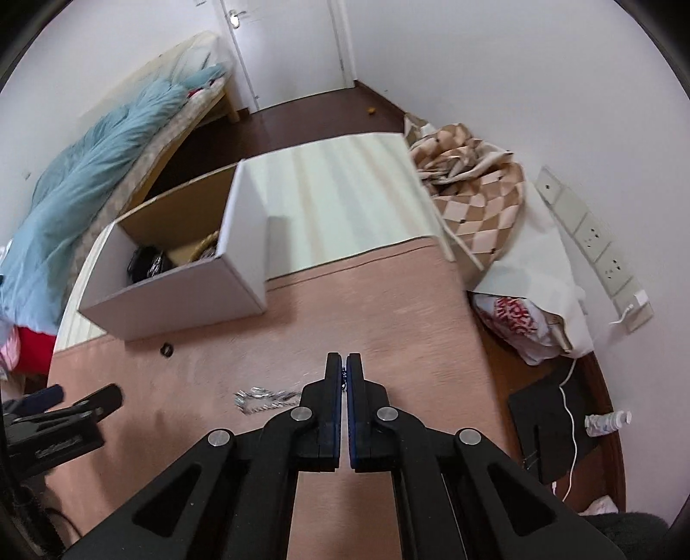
how much behind the point at <526, 185> is the point at <222, 92>
In centimeters, please.
86.9 cm
Compute the depth of the point at <193, 390> in camera coordinates. In centimeters, please.
17.5 cm
Measured from the camera, is the point at <262, 446> farther than the point at <282, 121>? (yes/no)
no
Find which of the point at <306, 80> and the point at <344, 171> lies farther from the camera.
the point at <306, 80>
What's the 3D distance the point at <526, 185> to the point at <282, 121> (centimeters)?
166.8 cm
